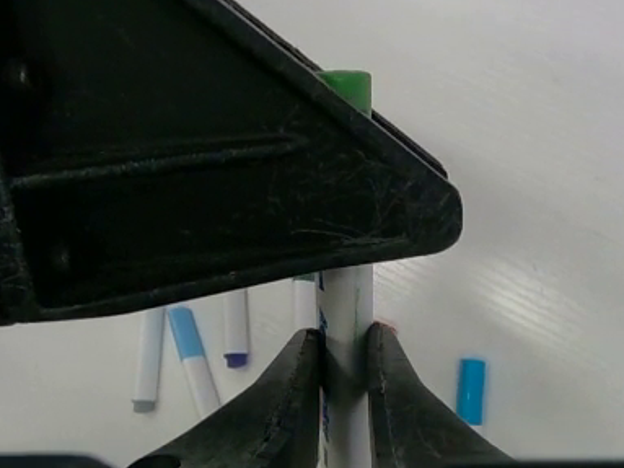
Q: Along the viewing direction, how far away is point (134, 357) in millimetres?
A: approximately 369 millimetres
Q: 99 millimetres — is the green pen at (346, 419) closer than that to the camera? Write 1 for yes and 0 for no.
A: 0
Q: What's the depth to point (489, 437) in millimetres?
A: approximately 288 millimetres
